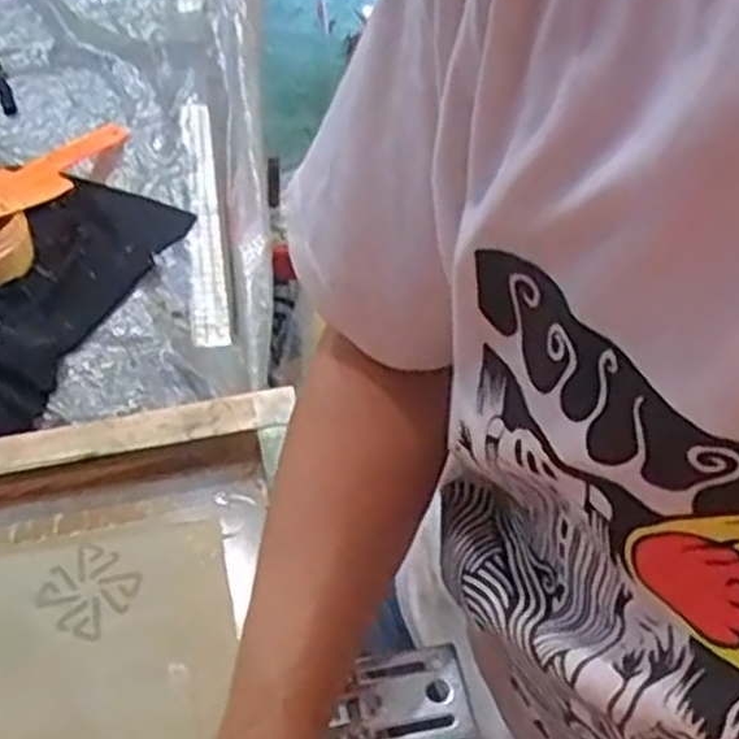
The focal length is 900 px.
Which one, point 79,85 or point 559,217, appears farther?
point 79,85

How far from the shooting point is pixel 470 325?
345mm

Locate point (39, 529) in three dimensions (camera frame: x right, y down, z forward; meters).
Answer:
(-0.222, 0.107, 0.583)

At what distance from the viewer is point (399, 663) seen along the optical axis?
487mm

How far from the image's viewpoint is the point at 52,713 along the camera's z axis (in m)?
0.515

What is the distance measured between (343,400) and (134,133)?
58.5 centimetres

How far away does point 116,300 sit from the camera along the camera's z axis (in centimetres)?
76.1

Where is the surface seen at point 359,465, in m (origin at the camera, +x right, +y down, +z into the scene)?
(-0.005, 0.043, 0.401)

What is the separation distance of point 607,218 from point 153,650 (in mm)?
415

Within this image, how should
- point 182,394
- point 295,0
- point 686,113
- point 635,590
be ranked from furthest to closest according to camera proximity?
1. point 295,0
2. point 182,394
3. point 635,590
4. point 686,113

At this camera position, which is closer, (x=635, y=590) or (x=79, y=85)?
(x=635, y=590)

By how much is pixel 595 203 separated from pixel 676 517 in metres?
0.104

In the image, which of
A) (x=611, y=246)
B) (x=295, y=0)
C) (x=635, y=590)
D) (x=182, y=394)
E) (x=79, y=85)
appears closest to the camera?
(x=611, y=246)

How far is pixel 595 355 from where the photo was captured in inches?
11.14

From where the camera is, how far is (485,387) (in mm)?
363

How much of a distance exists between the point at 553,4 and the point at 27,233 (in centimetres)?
60.9

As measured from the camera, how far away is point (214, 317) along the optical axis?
0.773 m

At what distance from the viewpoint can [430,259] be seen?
1.277 feet

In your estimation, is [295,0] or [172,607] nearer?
[172,607]

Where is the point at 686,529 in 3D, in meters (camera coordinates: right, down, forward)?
(0.100, 0.051, 0.288)

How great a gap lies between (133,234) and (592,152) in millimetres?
624

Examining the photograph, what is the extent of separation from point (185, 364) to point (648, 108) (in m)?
0.543

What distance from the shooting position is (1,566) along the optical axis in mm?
565
